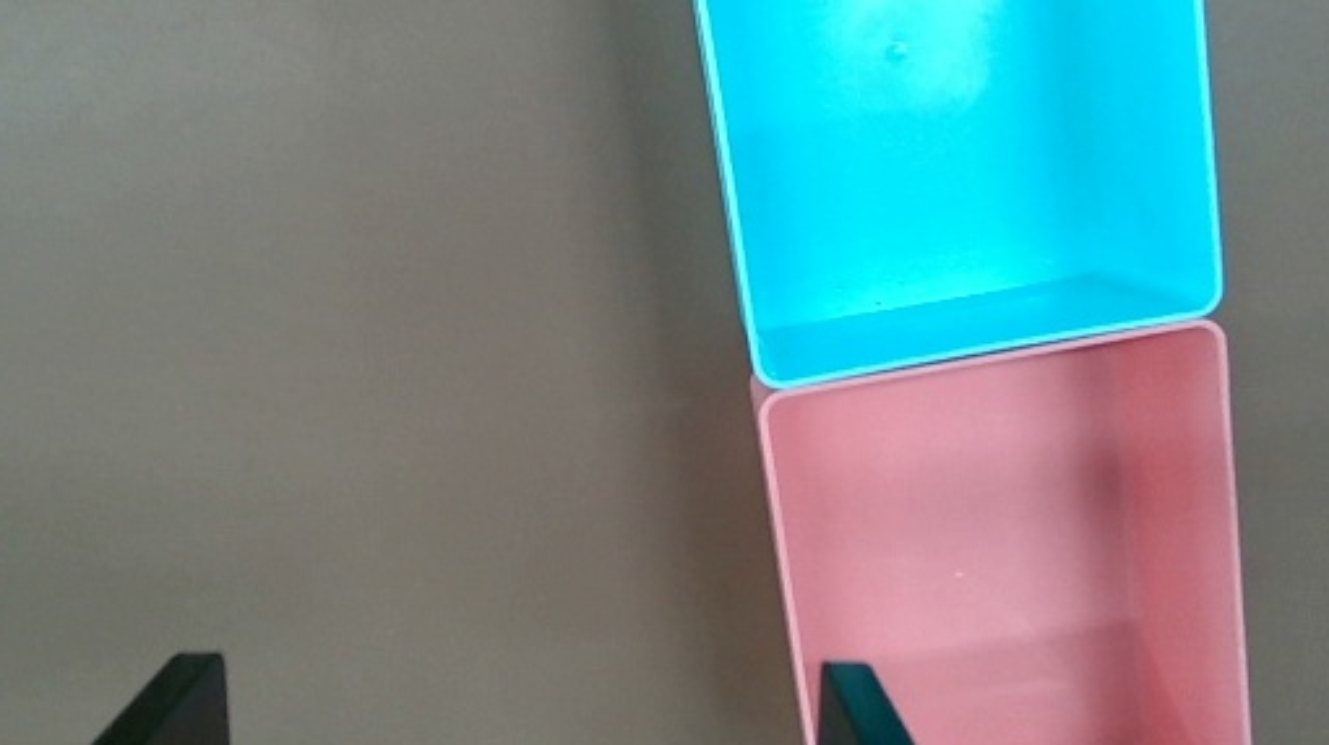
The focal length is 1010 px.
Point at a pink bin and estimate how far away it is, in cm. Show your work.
Location: (1004, 527)
Opposite edges: (792, 653), (1238, 587)
Span in pixels = sqrt((1238 - 792)**2 + (653 - 587)**2) = 451 px
Real span ~ 25.5 cm
Depth = focal length * real span / span in pixels = 1010 * 25.5 / 451 = 57.1 cm
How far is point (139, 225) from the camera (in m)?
0.60
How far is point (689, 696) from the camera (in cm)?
64.9
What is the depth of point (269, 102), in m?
0.59
